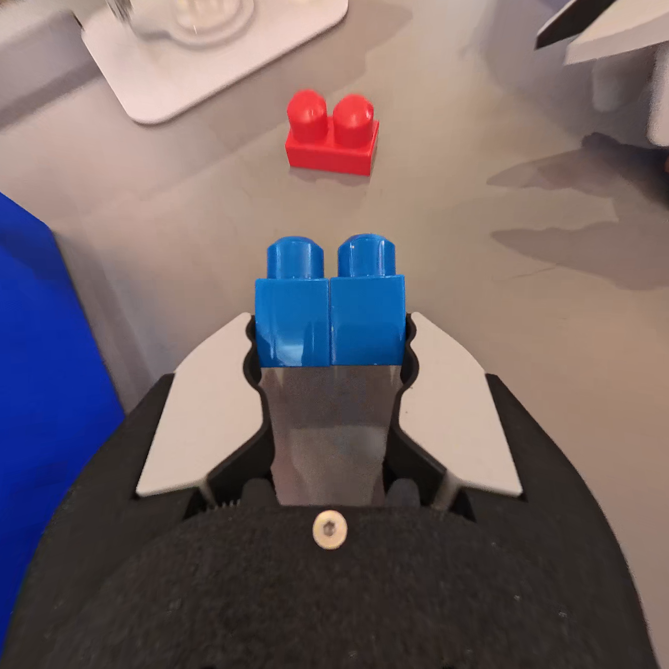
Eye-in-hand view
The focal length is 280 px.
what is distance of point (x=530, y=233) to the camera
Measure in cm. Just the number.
18.8
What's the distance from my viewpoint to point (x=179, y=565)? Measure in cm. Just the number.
4.5
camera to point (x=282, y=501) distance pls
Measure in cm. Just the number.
15.9
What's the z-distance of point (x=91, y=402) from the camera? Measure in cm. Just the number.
15.7
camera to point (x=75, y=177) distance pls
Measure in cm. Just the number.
23.5
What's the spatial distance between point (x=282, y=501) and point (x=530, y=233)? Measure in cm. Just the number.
23.1
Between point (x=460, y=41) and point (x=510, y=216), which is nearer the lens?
point (x=510, y=216)
